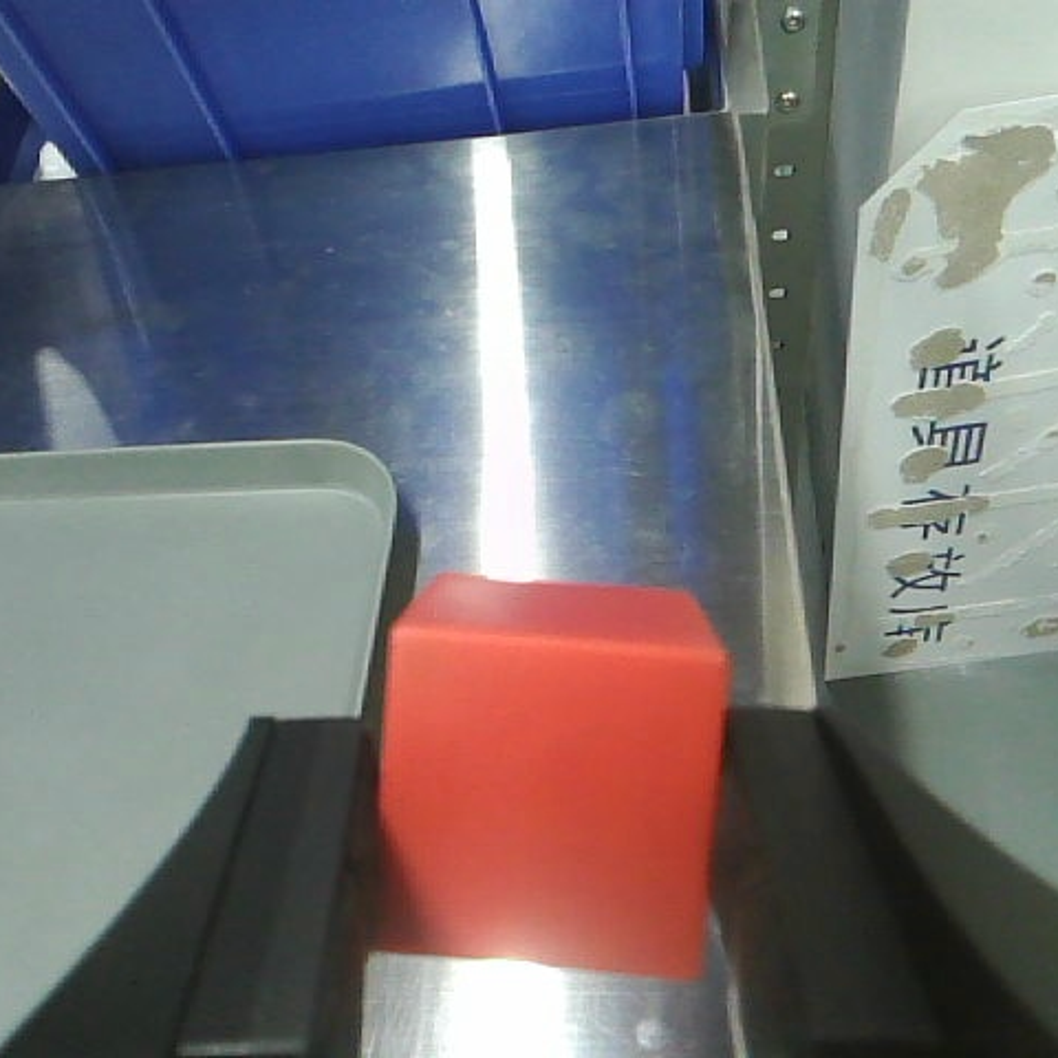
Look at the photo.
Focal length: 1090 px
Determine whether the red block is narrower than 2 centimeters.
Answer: No
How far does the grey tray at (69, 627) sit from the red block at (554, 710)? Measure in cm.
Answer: 30 centimeters
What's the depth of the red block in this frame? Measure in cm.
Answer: 10 centimeters
